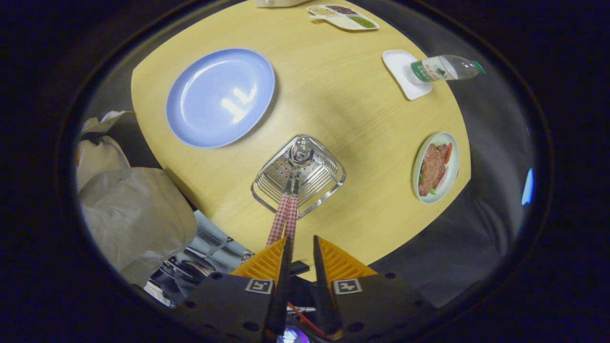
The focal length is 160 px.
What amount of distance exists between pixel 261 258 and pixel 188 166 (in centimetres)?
28.9

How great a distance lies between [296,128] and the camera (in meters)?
0.258

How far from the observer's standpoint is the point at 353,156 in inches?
11.22

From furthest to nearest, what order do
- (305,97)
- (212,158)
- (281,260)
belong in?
(212,158) > (305,97) > (281,260)

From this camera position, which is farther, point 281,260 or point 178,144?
point 178,144

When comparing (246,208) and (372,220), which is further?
(372,220)

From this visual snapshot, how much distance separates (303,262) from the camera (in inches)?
15.40

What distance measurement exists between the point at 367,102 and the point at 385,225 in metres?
0.342

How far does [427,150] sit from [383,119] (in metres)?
0.127

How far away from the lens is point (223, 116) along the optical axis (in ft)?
0.739

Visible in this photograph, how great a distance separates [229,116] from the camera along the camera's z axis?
0.745ft

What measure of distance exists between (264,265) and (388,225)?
376mm

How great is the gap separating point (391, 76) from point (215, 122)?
35.8 cm

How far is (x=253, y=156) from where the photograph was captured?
26.9 centimetres

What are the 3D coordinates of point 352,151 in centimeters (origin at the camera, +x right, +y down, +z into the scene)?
(8.3, -5.7, 28.1)

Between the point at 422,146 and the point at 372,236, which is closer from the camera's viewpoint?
the point at 422,146

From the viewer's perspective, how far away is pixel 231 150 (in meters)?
0.260

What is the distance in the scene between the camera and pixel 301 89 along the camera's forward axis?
0.230m

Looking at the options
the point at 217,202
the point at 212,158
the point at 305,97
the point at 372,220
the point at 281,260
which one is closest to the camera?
the point at 281,260

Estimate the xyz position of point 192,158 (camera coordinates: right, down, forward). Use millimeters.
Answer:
(-239, -45, 255)

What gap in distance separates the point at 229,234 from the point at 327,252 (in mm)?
316

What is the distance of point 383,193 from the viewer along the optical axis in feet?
1.057

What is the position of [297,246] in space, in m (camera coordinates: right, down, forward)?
(-0.030, 0.203, 0.364)
